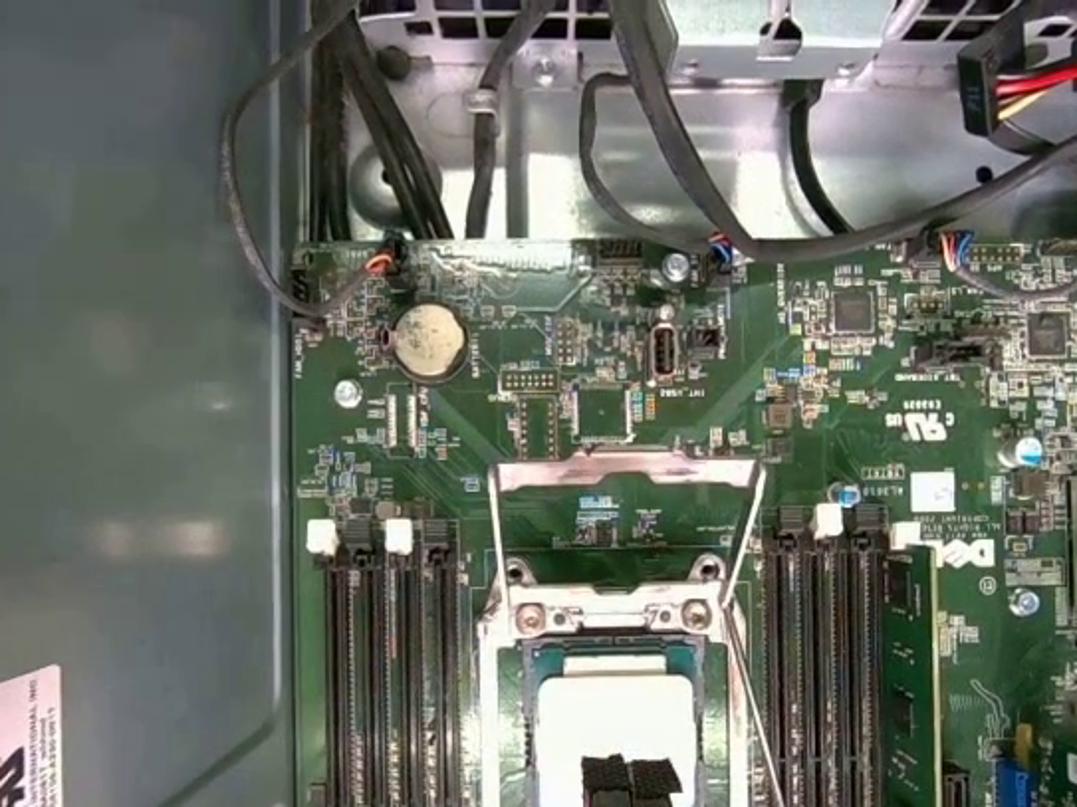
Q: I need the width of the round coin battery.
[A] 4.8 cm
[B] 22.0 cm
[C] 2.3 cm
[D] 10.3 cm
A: C
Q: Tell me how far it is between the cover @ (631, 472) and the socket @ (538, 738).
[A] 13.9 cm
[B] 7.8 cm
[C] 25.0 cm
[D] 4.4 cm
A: B
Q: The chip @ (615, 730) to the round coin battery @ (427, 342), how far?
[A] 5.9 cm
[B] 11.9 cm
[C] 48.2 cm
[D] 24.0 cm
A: B
